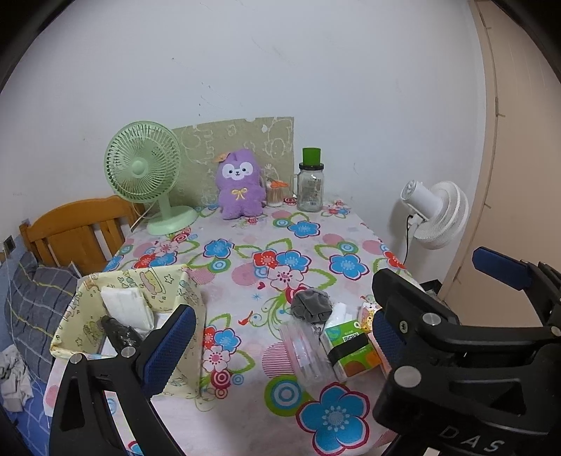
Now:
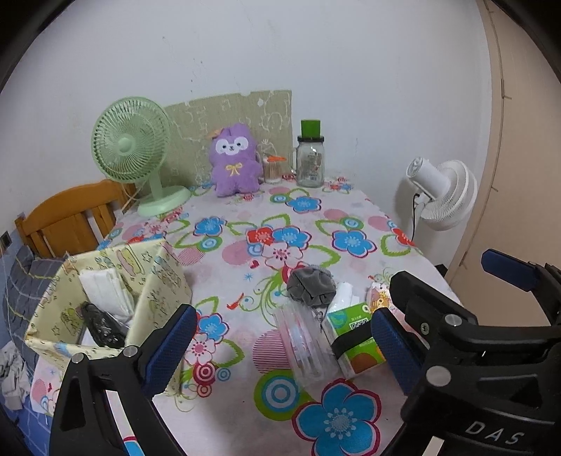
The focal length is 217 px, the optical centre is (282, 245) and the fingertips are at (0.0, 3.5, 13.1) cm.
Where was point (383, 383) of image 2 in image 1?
[372, 386]
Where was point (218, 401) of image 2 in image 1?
[233, 401]
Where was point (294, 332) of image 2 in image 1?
[297, 344]
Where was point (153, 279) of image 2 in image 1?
[181, 301]
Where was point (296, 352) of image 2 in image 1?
[299, 360]
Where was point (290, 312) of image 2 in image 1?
[293, 327]
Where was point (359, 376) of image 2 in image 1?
[351, 379]
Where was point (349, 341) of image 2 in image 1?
[342, 351]
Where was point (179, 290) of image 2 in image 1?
[198, 309]
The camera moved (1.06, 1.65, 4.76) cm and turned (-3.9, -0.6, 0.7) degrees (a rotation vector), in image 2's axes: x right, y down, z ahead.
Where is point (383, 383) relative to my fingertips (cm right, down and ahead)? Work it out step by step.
Match in image 1: (372, 386)
Lens distortion: too large to triangulate
Depth ≈ 17.1 cm
Right of the camera ≈ 10.4 cm
Down from the camera ≈ 14.2 cm
From the fingertips = (right, down, depth) - fingertips = (10.4, 14.2, 17.1) - (0.0, 3.5, 13.1) = (10.4, 10.7, 4.0) cm
Between the fingers? no
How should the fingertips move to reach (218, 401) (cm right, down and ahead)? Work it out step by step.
Match in image 1: (233, 401)
Lens distortion: too large to triangulate
Depth ≈ 16.7 cm
Right of the camera ≈ -6.4 cm
Down from the camera ≈ 15.5 cm
From the fingertips = (right, down, depth) - fingertips = (-6.4, 15.5, 16.7) - (0.0, 3.5, 13.1) = (-6.4, 12.0, 3.6) cm
Between the fingers? no
